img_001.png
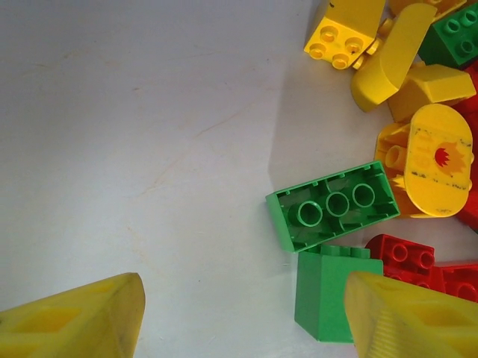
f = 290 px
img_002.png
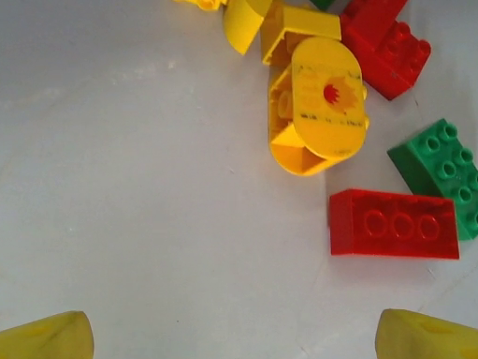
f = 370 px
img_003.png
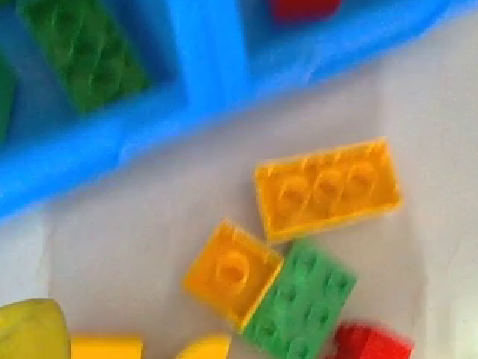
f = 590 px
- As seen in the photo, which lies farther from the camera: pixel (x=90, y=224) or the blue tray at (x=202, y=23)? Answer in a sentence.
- Out of pixel (x=90, y=224) and the blue tray at (x=202, y=23), the one further from the camera is pixel (x=90, y=224).
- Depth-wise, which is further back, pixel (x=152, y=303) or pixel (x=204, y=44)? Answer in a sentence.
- Between pixel (x=152, y=303) and pixel (x=204, y=44), the more distant from the lens is pixel (x=152, y=303).
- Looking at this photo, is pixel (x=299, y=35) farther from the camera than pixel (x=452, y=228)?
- No
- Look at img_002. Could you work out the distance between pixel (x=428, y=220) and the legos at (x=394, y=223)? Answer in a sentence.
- The estimated distance from the legos at (x=394, y=223) to pixel (x=428, y=220) is 2.3 centimetres.
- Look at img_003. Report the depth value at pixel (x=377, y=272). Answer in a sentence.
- Pixel (x=377, y=272) has a depth from the camera of 27.8 centimetres.
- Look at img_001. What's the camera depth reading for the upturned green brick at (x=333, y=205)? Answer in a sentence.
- Looking through the camera, the upturned green brick at (x=333, y=205) is about 16.2 centimetres away.
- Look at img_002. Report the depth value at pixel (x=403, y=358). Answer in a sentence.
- The distance from the camera to pixel (x=403, y=358) is 8.0 centimetres.
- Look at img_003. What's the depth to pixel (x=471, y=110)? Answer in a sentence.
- From the lens, pixel (x=471, y=110) is about 30.0 centimetres away.
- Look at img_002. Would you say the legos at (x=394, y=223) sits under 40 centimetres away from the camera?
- Yes
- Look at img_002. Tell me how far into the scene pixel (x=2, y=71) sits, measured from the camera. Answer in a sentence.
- The depth of pixel (x=2, y=71) is 16.3 centimetres.
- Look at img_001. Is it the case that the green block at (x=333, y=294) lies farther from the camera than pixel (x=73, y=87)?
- No
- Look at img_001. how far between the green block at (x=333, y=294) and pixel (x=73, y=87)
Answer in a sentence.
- In the real scene, the green block at (x=333, y=294) and pixel (x=73, y=87) are separated by 17.6 centimetres, point to point.
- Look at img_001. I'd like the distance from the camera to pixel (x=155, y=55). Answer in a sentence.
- The estimated depth of pixel (x=155, y=55) from the camera is 17.6 centimetres.
